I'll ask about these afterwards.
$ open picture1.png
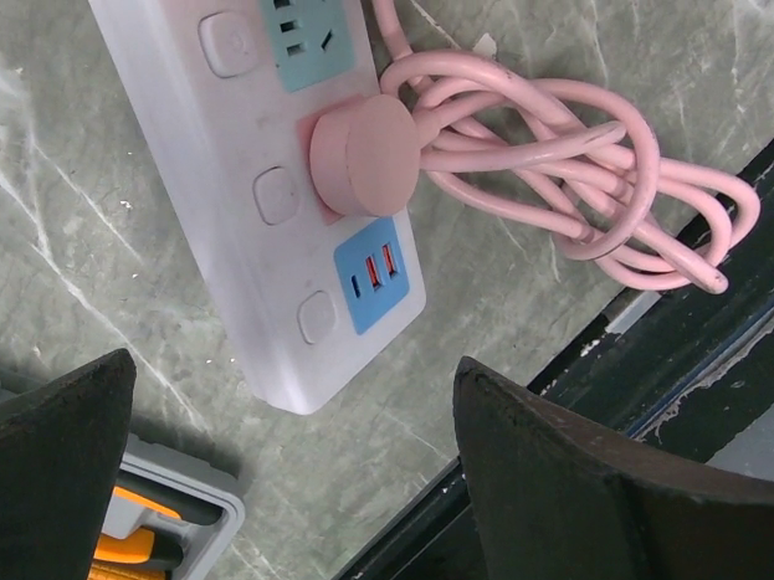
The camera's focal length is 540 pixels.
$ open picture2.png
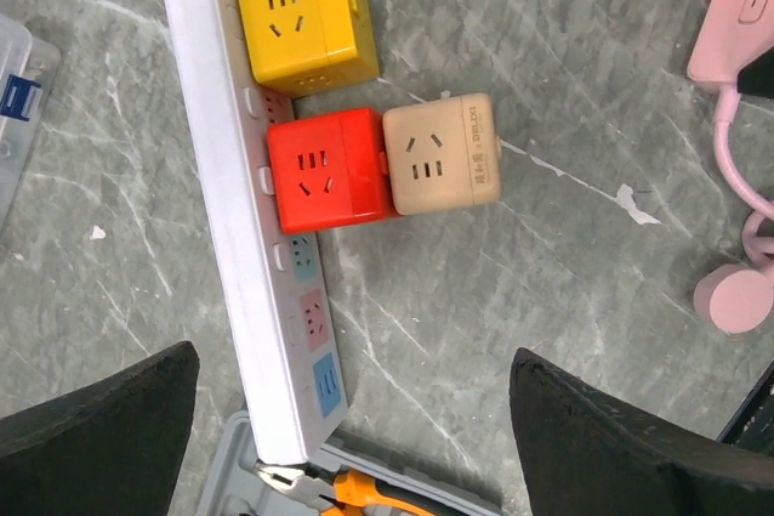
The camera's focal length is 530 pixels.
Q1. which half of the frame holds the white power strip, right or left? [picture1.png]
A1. Left

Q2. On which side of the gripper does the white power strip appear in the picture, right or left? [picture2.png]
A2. Left

